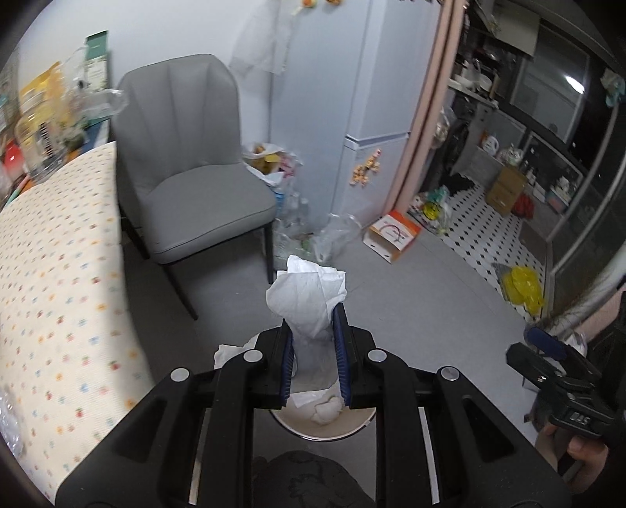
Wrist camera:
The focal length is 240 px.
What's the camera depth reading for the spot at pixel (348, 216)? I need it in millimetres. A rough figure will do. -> 897 millimetres
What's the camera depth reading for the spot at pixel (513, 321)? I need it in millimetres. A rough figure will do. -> 1026 millimetres
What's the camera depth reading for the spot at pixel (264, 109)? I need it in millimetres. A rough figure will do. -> 1020 millimetres
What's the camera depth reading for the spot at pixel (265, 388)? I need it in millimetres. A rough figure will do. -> 64 millimetres
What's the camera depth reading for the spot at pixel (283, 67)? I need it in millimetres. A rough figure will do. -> 739 millimetres
